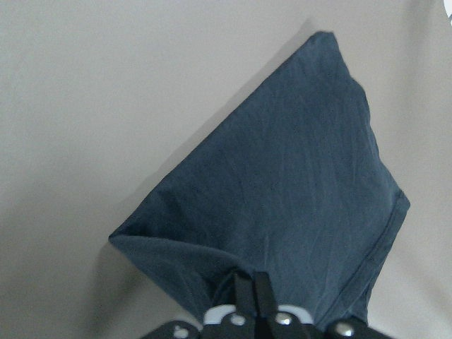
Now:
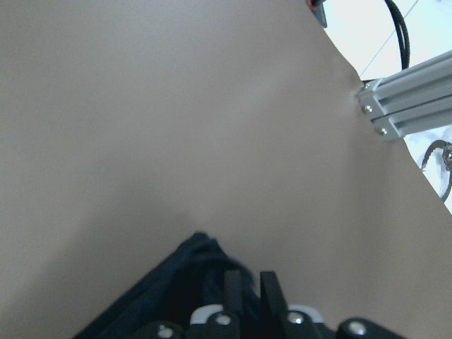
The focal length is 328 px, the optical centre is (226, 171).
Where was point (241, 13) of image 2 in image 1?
out of view
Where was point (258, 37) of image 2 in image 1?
out of view
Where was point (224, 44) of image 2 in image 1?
out of view
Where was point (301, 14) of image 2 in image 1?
out of view
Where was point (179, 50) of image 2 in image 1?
out of view
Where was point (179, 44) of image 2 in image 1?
out of view
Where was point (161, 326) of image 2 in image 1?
on the gripper
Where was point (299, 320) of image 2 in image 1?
on the gripper
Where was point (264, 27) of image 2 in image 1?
out of view
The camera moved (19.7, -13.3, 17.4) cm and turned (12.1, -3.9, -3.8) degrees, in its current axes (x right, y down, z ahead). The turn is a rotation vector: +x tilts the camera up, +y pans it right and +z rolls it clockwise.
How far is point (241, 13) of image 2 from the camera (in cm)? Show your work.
In image 1: out of view, so can't triangulate
Depth by eye ≈ 35.4 cm
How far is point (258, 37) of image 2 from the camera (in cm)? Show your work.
In image 1: out of view, so can't triangulate
Depth by eye ≈ 36.0 cm
